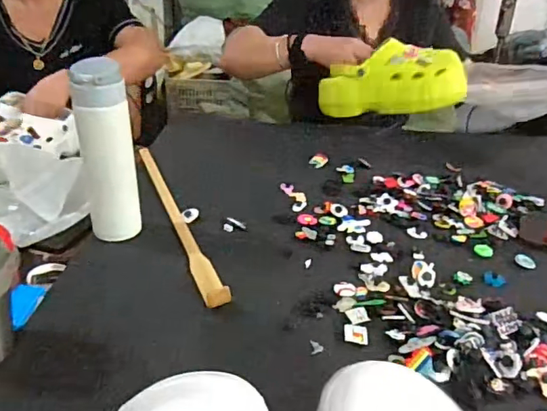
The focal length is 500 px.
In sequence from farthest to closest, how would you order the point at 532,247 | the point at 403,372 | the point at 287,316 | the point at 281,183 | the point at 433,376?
the point at 281,183
the point at 532,247
the point at 287,316
the point at 433,376
the point at 403,372

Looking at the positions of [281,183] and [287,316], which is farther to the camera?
[281,183]

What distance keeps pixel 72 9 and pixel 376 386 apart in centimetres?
124.6

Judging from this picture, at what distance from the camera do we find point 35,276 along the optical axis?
64.4 centimetres

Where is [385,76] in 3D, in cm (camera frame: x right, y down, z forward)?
(19.1, -21.8, 85.5)

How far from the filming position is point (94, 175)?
0.64 meters

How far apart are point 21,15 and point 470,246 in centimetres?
118.3

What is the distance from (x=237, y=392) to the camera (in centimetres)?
30.6

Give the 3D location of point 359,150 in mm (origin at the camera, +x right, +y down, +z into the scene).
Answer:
(169, -107, 984)

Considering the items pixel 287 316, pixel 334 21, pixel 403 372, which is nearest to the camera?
pixel 403 372

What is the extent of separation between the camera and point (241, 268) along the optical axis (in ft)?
2.04

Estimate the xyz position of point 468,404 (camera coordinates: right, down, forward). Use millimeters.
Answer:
(183, 187, 472)

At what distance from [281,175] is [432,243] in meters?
0.30

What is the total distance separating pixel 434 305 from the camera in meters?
0.57

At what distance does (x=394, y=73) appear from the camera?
850 mm

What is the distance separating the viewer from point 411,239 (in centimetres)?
70.9

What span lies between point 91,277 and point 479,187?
2.028ft

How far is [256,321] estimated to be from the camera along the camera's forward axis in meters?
0.54

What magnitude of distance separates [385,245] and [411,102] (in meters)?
0.30

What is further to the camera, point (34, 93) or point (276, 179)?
point (34, 93)

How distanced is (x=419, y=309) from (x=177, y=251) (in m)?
0.31

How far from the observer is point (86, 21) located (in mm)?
1273

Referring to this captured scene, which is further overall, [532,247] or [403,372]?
[532,247]
